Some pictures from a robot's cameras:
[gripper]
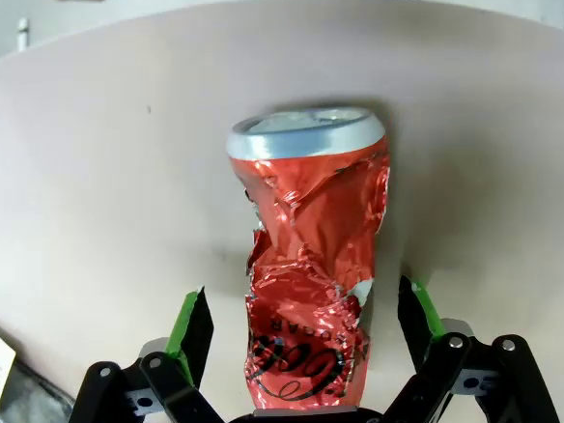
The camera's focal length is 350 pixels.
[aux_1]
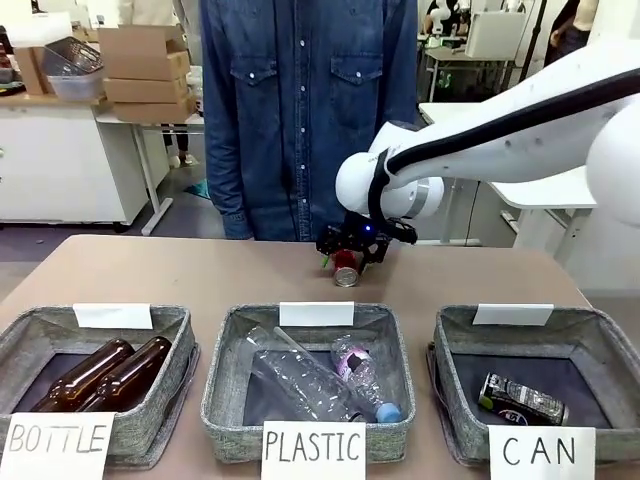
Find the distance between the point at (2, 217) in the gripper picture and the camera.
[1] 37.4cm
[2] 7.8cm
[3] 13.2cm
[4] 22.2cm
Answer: [4]
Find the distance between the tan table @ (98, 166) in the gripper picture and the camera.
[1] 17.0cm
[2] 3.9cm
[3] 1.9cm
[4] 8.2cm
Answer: [1]
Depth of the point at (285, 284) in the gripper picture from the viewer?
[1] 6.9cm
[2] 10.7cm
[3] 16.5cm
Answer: [2]
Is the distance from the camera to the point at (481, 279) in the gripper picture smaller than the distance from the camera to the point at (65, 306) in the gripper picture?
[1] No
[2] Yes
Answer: [2]
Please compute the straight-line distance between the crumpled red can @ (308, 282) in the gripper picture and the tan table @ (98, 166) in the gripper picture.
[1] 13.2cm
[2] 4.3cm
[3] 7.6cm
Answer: [1]
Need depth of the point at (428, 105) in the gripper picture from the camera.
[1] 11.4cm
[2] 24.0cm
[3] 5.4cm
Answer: [1]
